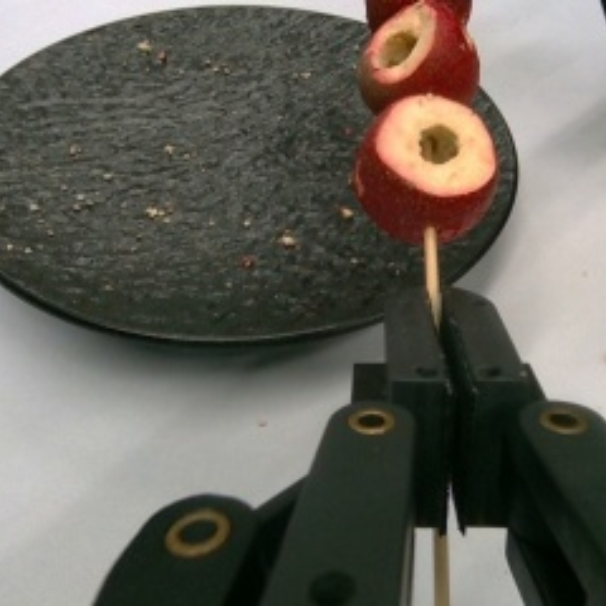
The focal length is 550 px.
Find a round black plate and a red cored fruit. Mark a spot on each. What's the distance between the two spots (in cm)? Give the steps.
Round black plate: at (150, 198), depth ≈ 20.1 cm
Red cored fruit: at (425, 178), depth ≈ 9.3 cm
Difference across the image ≈ 9.4 cm
Depth difference = 20.1 - 9.3 = 10.8 cm
Distance = sqrt(difference across the image^2 + depth difference^2) = sqrt(9.4^2 + 10.8^2) = 14.3 cm
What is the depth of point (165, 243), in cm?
18.6
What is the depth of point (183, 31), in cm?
26.2
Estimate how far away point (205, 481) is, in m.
0.149
